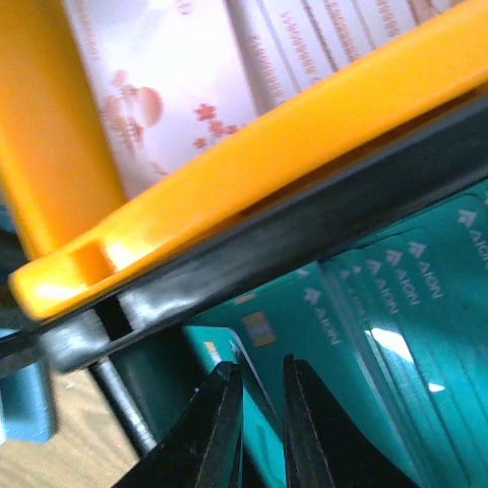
- When the pale whitish card at (x=163, y=60) is moved to the white credit card at (x=273, y=85), does it go right or left in the photo?
= right
- Quick check: if the gripper pushes 5 centimeters straight ahead, do the fingertips go beyond the pale whitish card at (x=163, y=60)? (yes/no)
= no
